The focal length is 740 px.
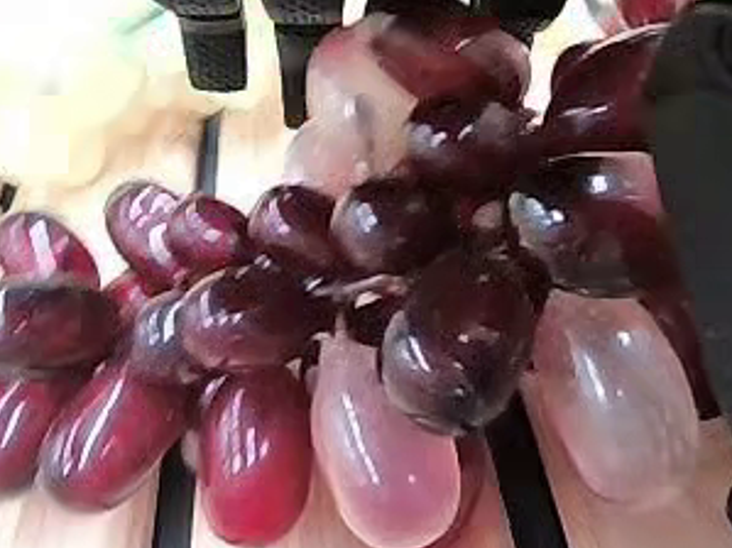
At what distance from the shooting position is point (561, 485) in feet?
0.457

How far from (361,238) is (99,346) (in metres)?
0.058

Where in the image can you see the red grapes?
(304, 319)

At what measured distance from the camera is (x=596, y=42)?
0.122 meters

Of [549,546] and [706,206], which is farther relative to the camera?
[549,546]

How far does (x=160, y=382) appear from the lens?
0.132 metres

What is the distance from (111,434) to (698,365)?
0.100m

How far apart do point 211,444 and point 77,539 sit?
0.154 ft

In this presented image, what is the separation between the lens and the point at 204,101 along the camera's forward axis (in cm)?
22.3

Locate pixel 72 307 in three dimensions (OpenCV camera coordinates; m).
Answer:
(-0.053, 0.006, 0.134)

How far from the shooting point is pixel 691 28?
0.202 feet

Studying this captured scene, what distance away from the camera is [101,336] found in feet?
0.459

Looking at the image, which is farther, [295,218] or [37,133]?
[37,133]

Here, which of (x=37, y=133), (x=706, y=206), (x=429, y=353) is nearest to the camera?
(x=706, y=206)

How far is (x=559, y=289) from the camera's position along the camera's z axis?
116 millimetres

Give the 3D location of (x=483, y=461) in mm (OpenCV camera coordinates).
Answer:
(22, 35, 144)

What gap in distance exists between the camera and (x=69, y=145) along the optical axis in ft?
0.678

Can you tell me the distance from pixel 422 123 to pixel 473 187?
13mm
